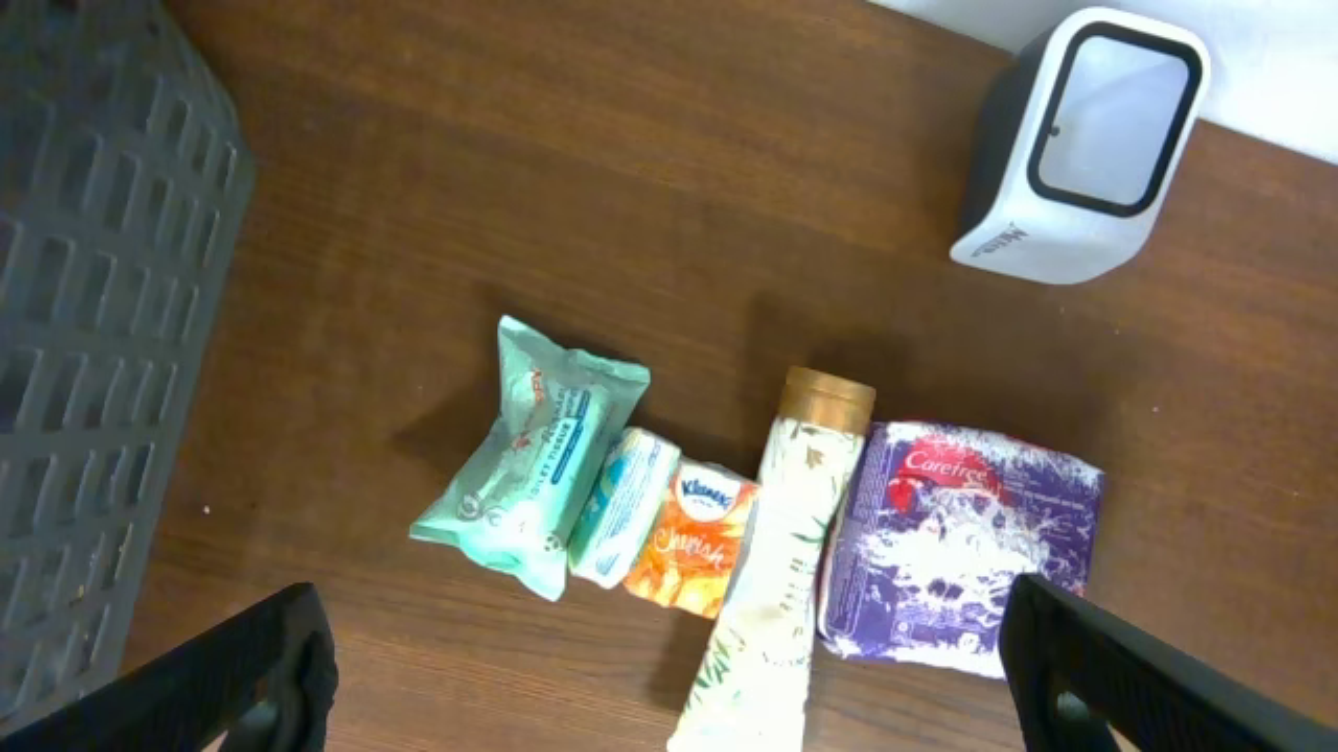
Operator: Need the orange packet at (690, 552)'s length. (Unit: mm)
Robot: 74 mm
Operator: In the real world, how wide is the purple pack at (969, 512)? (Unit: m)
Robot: 0.132 m
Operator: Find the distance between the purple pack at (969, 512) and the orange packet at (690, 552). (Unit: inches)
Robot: 5.5 in
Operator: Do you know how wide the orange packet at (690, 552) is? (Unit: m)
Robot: 0.045 m
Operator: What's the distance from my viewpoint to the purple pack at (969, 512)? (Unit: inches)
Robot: 13.2 in
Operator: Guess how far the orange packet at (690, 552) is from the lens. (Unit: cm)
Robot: 34.7 cm
